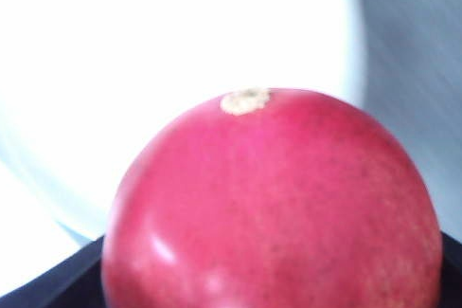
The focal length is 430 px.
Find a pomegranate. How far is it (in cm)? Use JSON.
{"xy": [273, 226], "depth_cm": 7.6}
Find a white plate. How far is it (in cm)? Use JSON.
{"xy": [151, 36], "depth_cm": 21.7}
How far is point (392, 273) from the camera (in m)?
0.080
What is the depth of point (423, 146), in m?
0.194
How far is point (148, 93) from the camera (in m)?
0.223
